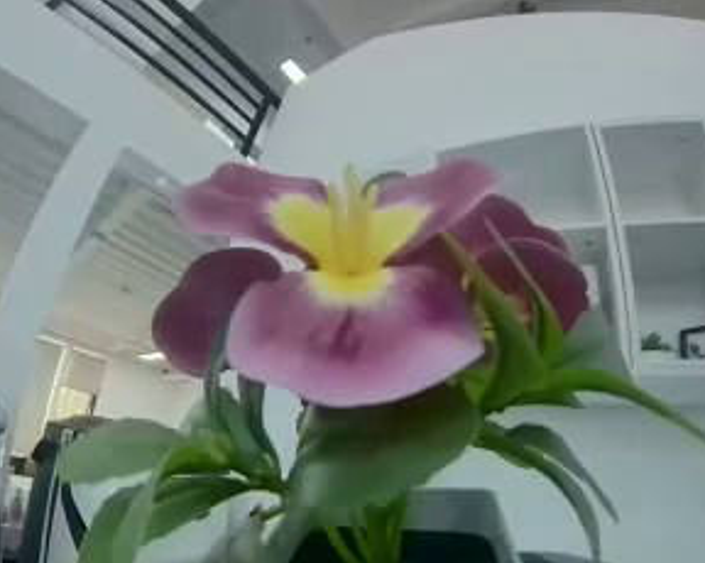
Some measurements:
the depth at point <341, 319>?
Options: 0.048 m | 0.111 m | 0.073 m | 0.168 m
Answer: 0.073 m
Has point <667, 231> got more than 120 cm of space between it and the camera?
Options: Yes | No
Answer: No
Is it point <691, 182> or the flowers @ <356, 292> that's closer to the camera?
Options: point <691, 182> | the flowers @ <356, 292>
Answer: the flowers @ <356, 292>
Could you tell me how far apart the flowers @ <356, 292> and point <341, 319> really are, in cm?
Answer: 0.8 cm
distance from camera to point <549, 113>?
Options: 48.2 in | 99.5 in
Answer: 48.2 in
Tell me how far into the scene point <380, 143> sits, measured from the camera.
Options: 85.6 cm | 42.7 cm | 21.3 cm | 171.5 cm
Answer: 171.5 cm
